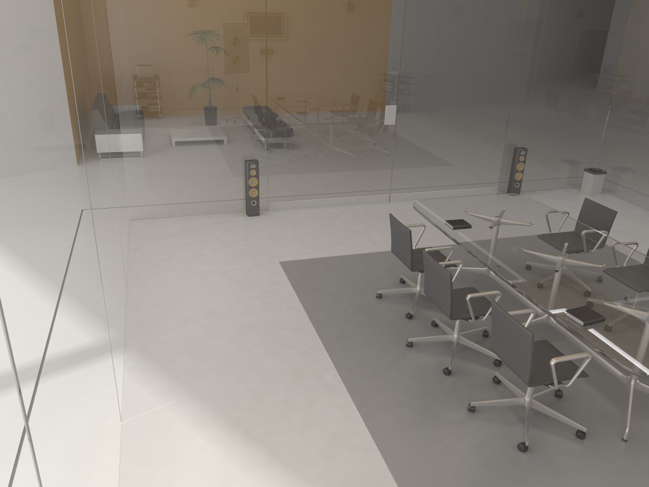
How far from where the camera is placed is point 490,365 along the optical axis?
14.1ft

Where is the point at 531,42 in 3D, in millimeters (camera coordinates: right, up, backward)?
(2768, 2692, -7519)

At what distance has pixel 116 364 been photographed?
144 inches

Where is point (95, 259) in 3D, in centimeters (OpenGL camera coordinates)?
(-123, -9, -301)

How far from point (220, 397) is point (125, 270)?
6.78 ft

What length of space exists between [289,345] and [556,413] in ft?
6.52

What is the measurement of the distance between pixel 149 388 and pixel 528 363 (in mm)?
2526

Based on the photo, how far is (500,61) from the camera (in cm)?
749

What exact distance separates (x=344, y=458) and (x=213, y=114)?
15.0 feet

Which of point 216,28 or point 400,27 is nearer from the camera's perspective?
point 216,28

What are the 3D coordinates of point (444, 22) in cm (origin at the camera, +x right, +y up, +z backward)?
(151, 277, -705)

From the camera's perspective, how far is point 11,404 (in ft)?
4.01

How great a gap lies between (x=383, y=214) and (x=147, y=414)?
4.41 metres

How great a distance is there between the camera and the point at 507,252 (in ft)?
14.8

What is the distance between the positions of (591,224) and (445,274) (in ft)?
7.80

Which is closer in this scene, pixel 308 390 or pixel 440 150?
pixel 308 390

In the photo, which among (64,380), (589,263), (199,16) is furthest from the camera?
(199,16)

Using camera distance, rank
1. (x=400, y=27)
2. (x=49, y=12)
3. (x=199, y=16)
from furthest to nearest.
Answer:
(x=400, y=27) > (x=199, y=16) > (x=49, y=12)

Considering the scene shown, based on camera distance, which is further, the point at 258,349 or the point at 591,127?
the point at 591,127

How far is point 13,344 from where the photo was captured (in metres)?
1.29

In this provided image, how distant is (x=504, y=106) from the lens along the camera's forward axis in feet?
25.5

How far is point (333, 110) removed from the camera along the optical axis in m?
7.07

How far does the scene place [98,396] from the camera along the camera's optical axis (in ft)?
8.66
